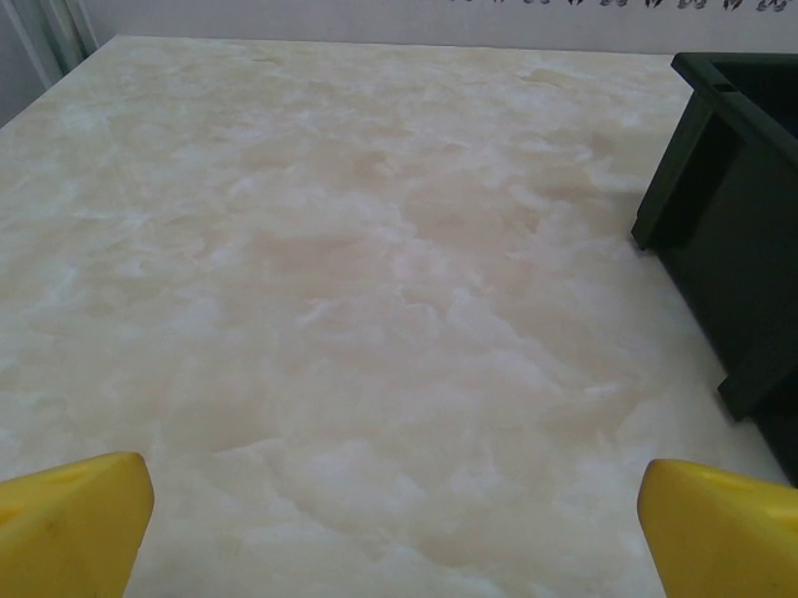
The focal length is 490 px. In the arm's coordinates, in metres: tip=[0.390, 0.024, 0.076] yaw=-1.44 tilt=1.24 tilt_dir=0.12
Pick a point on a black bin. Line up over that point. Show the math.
Black bin: at (718, 208)
Where the gripper would land: (384, 581)
Error right in the picture ≈ 0.122 m
Error up in the picture ≈ 0.114 m
Picture right, in the arm's axes = (cos(yaw), sin(yaw)) = (cos(-1.44), sin(-1.44)) = (0.130, -0.991)
Picture up, in the arm's axes = (-sin(yaw), cos(yaw)) = (0.991, 0.130)
Move = error right * picture right + error up * picture up = 0.122 * (0.130, -0.991) + 0.114 * (0.991, 0.130) = (0.129, -0.106) m
Target = tip + move = (0.390, 0.024) + (0.129, -0.106) = (0.519, -0.082) m
Length of the move = sqrt(0.129^2 + (-0.106)^2) = 0.167 m
Lined up to begin with (within 0.02 m)? 0.167 >= 0.02, so no
